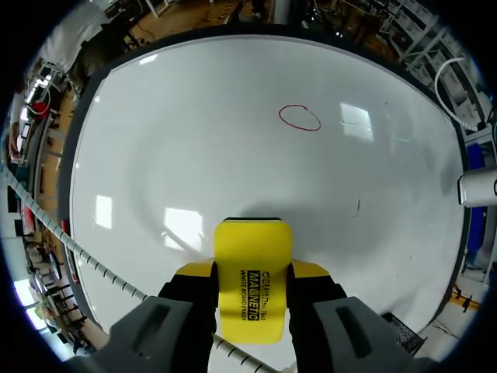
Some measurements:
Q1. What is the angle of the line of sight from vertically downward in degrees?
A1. 6

